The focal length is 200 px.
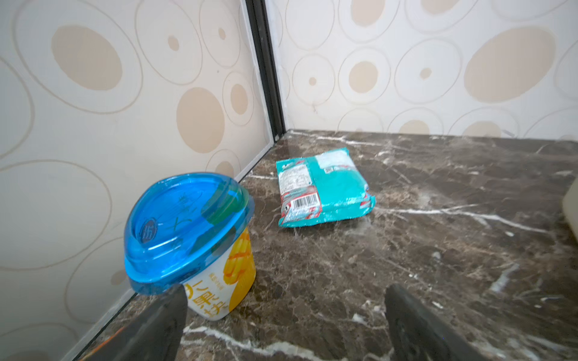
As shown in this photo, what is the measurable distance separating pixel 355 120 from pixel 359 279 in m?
0.368

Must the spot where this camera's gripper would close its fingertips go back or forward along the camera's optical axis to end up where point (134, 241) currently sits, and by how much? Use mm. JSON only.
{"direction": "forward", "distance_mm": 36}

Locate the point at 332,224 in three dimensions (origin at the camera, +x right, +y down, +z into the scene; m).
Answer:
(0.058, 0.053, 0.261)

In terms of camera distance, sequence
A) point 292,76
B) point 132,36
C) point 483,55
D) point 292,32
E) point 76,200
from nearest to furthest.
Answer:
point 76,200 < point 132,36 < point 483,55 < point 292,32 < point 292,76

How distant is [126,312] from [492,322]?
338mm

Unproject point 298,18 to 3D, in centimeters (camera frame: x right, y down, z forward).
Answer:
(2.4, -31.4, 42.2)

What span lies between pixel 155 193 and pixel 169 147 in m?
0.170

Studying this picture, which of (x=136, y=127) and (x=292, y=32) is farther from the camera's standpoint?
(x=292, y=32)

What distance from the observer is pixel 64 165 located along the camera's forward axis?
0.212 meters

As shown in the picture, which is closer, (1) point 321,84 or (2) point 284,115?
(1) point 321,84

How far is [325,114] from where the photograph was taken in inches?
19.75

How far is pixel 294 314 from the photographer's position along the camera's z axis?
0.613ft

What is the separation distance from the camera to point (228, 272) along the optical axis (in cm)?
16.9

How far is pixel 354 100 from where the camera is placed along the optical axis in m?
0.458

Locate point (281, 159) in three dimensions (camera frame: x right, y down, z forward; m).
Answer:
(-0.010, -0.039, 0.407)

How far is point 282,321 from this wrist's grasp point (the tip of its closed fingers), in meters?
0.114

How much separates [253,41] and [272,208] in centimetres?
36.1

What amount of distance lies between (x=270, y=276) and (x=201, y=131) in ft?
0.869

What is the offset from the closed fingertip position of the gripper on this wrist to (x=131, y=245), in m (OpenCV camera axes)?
(-0.098, -0.012, 0.034)

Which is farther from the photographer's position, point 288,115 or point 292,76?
point 288,115

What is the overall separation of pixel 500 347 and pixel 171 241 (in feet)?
0.799

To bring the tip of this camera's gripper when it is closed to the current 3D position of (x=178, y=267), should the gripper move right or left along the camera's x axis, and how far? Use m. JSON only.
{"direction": "left", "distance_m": 0.066}

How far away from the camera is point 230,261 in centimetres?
16.6

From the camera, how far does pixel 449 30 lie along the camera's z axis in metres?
0.341

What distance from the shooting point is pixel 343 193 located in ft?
0.842

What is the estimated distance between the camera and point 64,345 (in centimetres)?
22.6

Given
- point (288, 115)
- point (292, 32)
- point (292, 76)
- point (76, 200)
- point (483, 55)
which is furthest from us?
point (288, 115)
